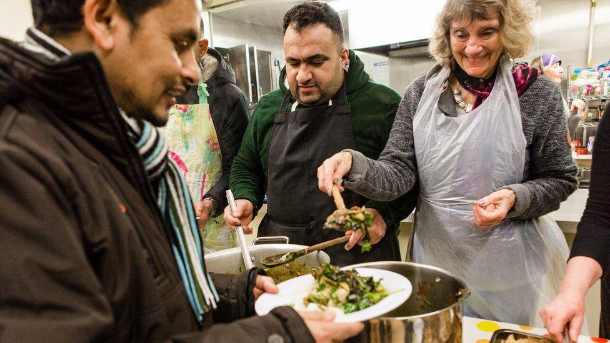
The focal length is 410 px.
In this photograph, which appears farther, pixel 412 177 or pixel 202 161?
pixel 202 161

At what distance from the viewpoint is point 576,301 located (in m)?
0.85

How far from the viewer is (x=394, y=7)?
2.85m

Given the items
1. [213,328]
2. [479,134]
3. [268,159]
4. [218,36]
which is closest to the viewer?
[213,328]

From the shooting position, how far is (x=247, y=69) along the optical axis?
3340mm

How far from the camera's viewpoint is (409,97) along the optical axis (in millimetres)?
1396

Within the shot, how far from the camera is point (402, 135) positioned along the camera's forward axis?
4.49 feet

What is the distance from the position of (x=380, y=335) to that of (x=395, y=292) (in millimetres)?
127

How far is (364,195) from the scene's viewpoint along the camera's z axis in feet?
4.14

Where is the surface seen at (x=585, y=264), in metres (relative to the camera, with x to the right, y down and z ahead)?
(0.64, 0.21, 0.94)

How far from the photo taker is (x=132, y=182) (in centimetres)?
60

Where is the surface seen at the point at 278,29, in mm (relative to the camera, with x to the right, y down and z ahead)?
(-249, -1335, 3867)

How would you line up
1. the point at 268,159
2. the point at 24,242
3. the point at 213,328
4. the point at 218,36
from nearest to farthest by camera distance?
the point at 24,242 < the point at 213,328 < the point at 268,159 < the point at 218,36

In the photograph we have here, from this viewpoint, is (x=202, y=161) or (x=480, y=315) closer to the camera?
(x=480, y=315)

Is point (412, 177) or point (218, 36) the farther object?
point (218, 36)

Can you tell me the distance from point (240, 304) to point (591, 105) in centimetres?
312

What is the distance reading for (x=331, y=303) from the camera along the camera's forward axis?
82 cm

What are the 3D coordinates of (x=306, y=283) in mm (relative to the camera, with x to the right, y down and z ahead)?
(4, 251, 926)

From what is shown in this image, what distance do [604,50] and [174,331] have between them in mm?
3609

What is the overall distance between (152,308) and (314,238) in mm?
934

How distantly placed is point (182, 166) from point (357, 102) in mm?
812

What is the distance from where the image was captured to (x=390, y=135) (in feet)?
4.58

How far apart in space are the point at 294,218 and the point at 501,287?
0.69 metres
